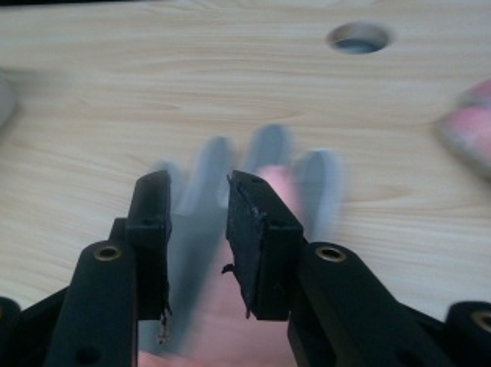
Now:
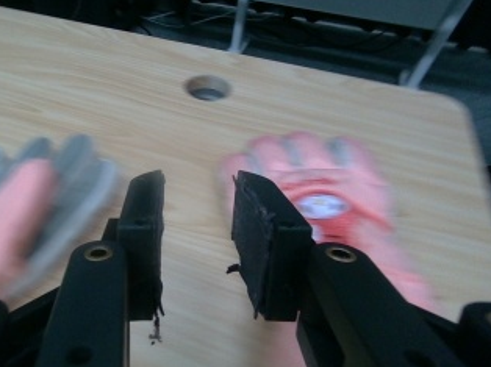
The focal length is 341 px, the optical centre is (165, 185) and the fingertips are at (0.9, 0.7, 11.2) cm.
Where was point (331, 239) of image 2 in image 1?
out of view
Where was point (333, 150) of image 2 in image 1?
out of view
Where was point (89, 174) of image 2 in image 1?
[306, 170]
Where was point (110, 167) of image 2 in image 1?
[330, 158]
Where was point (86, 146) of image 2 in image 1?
[284, 138]
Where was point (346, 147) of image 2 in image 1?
out of view
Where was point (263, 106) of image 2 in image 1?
[446, 44]
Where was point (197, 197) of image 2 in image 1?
[432, 173]
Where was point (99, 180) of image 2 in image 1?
[326, 175]
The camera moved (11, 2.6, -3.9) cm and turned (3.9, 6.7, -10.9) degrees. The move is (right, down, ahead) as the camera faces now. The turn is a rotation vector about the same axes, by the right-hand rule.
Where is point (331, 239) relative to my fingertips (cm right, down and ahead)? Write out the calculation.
In image 1: out of view, so can't triangulate
Depth by eye ≈ 18.6 cm
Right of the camera ≈ 9.2 cm
Down from the camera ≈ 3.0 cm
From the fingertips = (right, down, depth) − fingertips = (9.2, 3.0, 18.6) − (0.9, 0.7, 11.2) = (8.3, 2.3, 7.4) cm
Would the fingertips close on that exact spot? no
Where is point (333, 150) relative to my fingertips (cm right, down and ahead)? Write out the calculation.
In image 1: out of view, so can't triangulate
Depth by eye ≈ 24.2 cm
Right of the camera = (x − centre x) × depth ÷ focal length = (333 − 165) × 24.2 ÷ 341 = 11.9 cm
Down from the camera = (y − centre y) × depth ÷ focal length = (150 − 185) × 24.2 ÷ 341 = -2.5 cm
From the fingertips = (right, down, depth) − fingertips = (11.9, -2.5, 24.2) − (0.9, 0.7, 11.2) = (11.0, -3.2, 13.0) cm
Would the fingertips close on that exact spot? no
